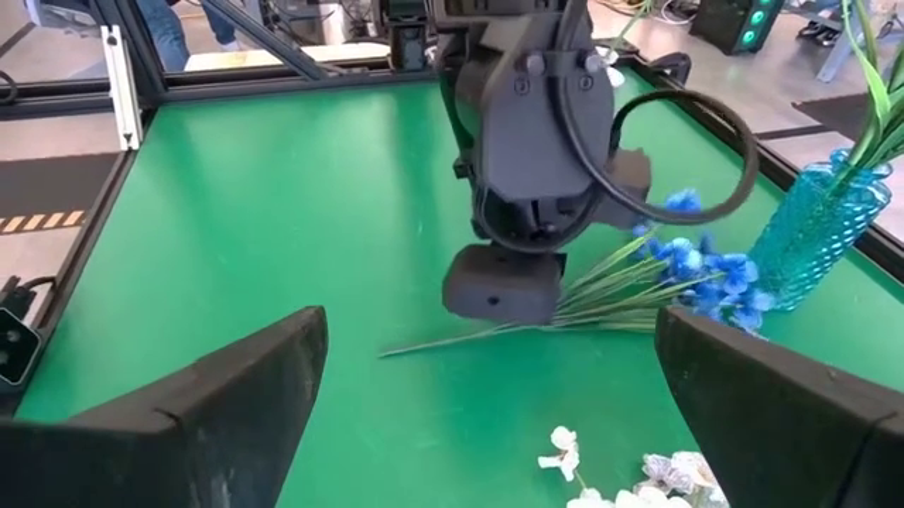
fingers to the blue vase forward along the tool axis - 22 centimeters.
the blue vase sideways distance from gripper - 26 centimeters to the right.
